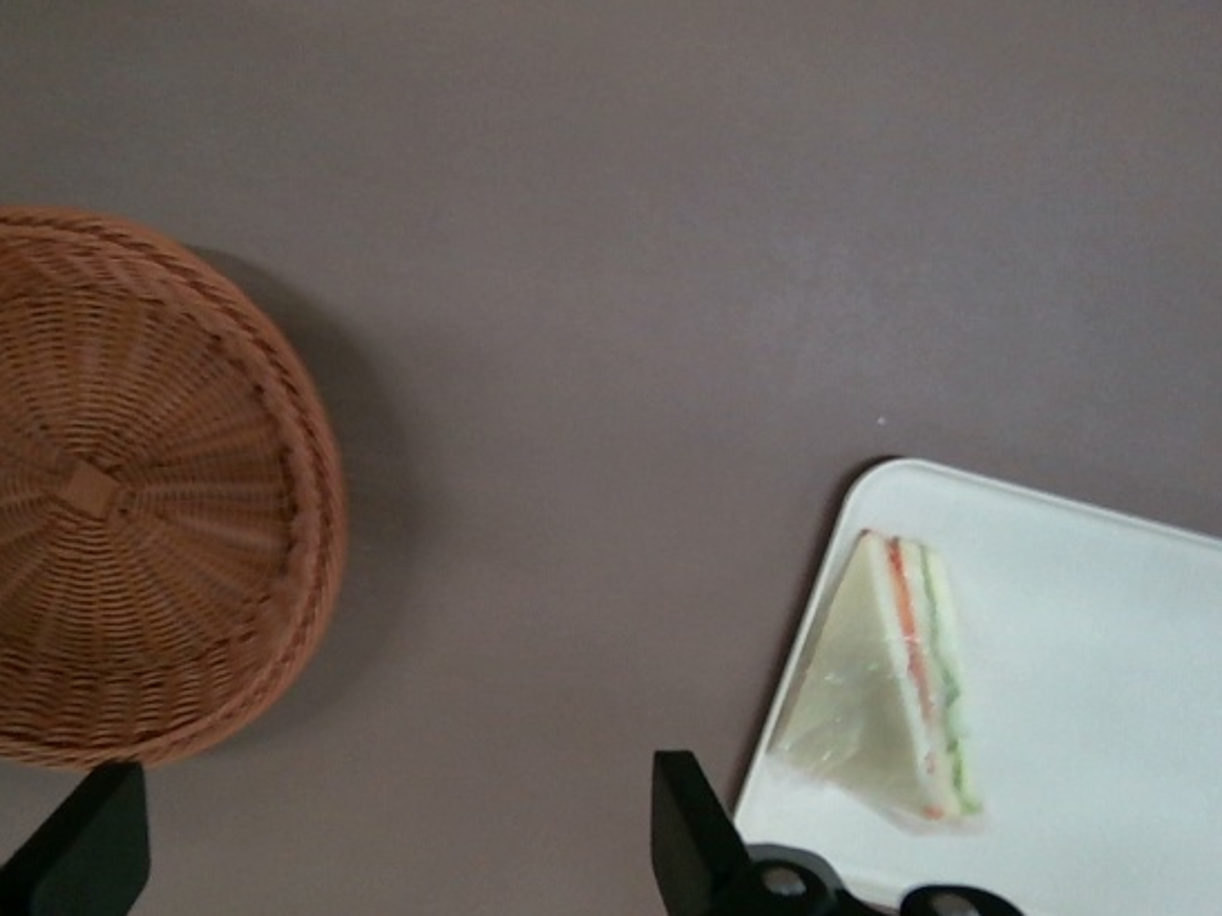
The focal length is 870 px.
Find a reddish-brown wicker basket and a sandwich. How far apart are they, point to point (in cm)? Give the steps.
Reddish-brown wicker basket: pixel (77, 521), depth: about 48.0 cm
Sandwich: pixel (870, 722), depth: about 50.8 cm
Offset in the image plane: about 46.8 cm
Depth offset = 50.8 - 48.0 = 2.8 cm
Distance = sqrt(offset in the image plane^2 + depth offset^2) = sqrt(46.8^2 + 2.8^2) = 46.9 cm
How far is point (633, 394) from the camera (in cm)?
47.8
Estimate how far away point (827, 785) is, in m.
0.52
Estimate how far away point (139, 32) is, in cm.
44.5
